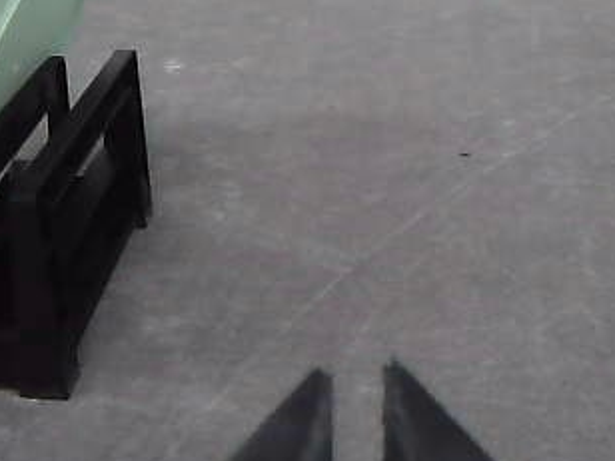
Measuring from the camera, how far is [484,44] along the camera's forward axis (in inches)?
23.07

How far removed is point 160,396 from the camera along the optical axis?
30.9cm

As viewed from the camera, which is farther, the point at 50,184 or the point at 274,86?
the point at 274,86

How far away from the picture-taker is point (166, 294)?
1.171 feet

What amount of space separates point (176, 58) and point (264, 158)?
14.0 centimetres

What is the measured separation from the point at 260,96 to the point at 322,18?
0.133 m

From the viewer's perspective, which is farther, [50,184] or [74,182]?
[74,182]

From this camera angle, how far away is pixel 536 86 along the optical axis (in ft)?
1.740

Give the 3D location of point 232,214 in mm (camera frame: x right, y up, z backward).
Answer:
(-33, 7, -406)

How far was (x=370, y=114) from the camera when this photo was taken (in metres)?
0.495

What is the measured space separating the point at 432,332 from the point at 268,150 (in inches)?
6.20

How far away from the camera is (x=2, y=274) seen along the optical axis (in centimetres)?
30.7

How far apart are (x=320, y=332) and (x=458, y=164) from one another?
5.84 inches

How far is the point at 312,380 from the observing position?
0.125m

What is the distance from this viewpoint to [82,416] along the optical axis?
0.991ft

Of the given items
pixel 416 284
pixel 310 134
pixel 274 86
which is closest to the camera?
pixel 416 284

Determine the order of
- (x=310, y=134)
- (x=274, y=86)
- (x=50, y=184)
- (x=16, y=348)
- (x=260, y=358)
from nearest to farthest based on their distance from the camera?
(x=50, y=184), (x=16, y=348), (x=260, y=358), (x=310, y=134), (x=274, y=86)

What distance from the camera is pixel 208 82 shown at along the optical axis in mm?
528

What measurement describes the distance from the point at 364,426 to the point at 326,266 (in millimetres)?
91

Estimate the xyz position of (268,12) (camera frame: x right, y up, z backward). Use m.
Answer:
(-0.027, 0.153, -0.630)

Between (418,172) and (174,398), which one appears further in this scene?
(418,172)

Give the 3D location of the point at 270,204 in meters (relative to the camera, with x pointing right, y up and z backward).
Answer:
(-0.017, 0.012, -0.413)

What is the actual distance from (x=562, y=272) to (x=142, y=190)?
181mm
